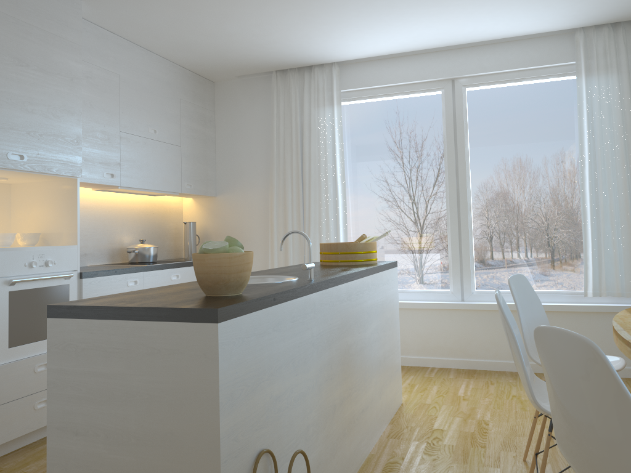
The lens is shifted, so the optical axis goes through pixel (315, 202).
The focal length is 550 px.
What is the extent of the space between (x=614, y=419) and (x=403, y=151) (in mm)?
3801

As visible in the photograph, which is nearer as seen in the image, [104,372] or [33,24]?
[104,372]

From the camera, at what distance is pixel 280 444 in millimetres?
1808

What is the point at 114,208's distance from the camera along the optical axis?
4.59 meters

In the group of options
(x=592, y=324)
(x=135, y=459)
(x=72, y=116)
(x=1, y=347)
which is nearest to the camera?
(x=135, y=459)

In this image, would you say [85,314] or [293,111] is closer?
[85,314]

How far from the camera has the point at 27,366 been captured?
9.89 feet

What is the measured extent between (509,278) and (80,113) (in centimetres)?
277

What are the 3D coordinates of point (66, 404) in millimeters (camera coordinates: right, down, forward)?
(-746, 607, 1636)

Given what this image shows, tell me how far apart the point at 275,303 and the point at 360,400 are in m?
1.16

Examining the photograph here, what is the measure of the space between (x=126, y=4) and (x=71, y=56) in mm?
520

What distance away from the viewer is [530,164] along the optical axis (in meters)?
4.51

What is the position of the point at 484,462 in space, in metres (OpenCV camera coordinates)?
(0.83, 1.28, 2.68)

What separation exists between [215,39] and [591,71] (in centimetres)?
297

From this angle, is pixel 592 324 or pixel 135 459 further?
pixel 592 324

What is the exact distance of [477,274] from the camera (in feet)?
15.1

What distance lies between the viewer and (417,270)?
4791 mm

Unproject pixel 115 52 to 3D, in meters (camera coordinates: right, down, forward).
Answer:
(-1.51, -1.13, 4.11)

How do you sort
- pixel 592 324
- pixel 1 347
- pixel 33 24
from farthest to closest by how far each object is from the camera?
pixel 592 324
pixel 33 24
pixel 1 347

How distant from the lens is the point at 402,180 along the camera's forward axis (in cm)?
487

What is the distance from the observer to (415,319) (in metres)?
4.68

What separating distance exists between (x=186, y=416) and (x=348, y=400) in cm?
121

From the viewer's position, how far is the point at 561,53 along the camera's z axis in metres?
4.39
